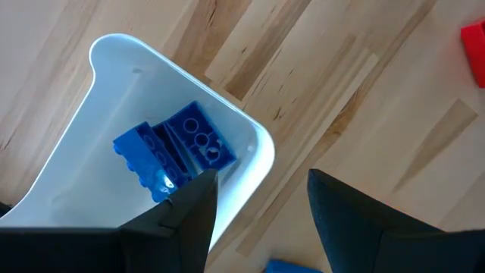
Aligning the TCP with the blue block at column 198, row 133 requires a shift to the left.
To line the gripper up with the red block at column 474, row 30, it needs to move 0.202 meters right.
Straight-line range from the fingertips to the white bin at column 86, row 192: 0.220 meters.
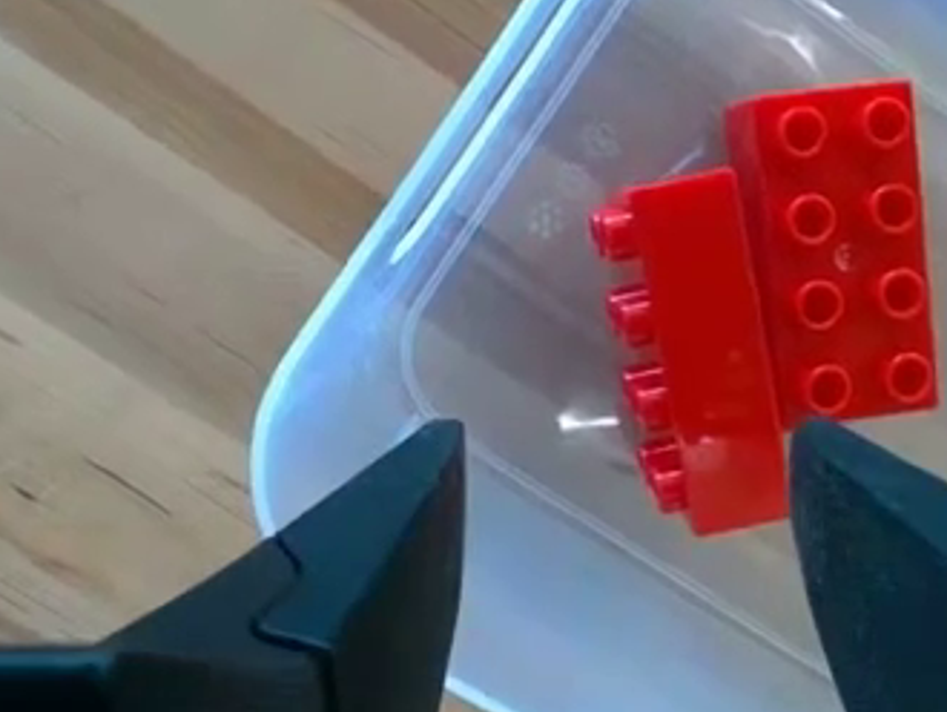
Aligning the TCP with the red block at column 822, row 142 requires a shift to the right.
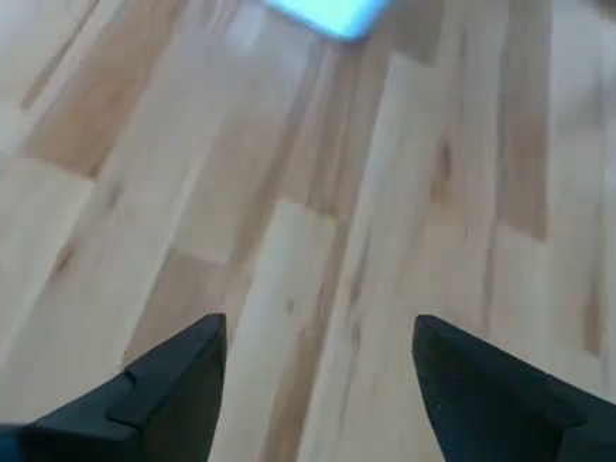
Aligning the TCP with the white bin at column 344, row 23 requires a shift to the right.
